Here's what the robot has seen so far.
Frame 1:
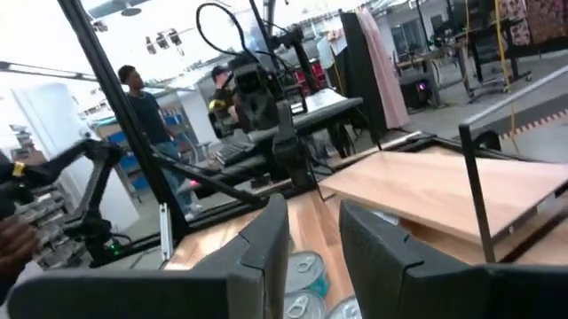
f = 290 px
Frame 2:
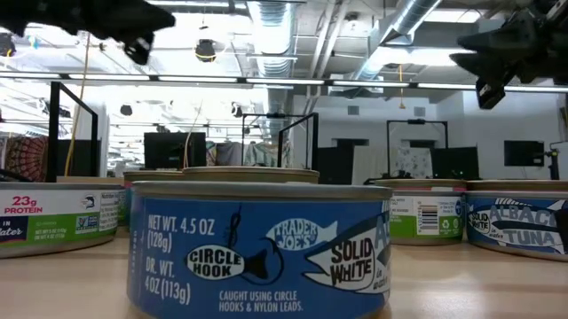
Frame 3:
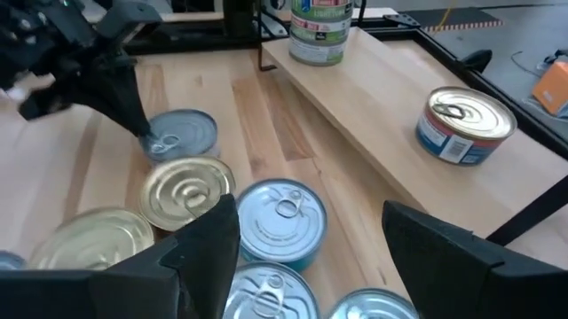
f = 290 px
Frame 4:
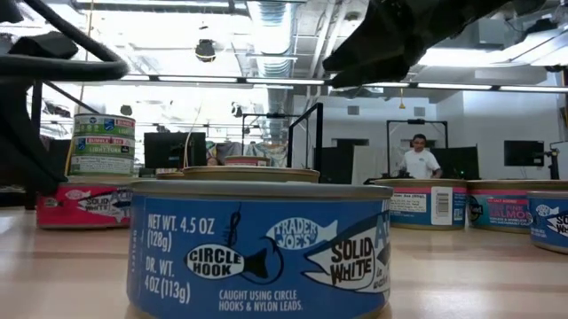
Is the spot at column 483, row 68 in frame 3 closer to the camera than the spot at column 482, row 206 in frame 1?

Nope.

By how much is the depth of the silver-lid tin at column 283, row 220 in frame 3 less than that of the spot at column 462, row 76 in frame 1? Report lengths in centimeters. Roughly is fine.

450 cm.

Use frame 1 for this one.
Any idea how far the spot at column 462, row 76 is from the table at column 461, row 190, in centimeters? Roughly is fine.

~529 cm.

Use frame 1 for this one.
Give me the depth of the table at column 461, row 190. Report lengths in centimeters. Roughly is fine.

~42 cm.

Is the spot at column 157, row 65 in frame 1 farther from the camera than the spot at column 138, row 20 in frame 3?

Yep.

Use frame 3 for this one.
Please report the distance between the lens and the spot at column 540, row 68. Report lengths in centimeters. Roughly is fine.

~244 cm.

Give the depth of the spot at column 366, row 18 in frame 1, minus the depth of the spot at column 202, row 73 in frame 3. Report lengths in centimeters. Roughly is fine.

305 cm.

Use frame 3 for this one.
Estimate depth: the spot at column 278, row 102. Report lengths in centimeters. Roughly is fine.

~43 cm.

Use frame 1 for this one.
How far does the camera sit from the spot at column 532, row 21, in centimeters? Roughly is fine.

~347 cm.

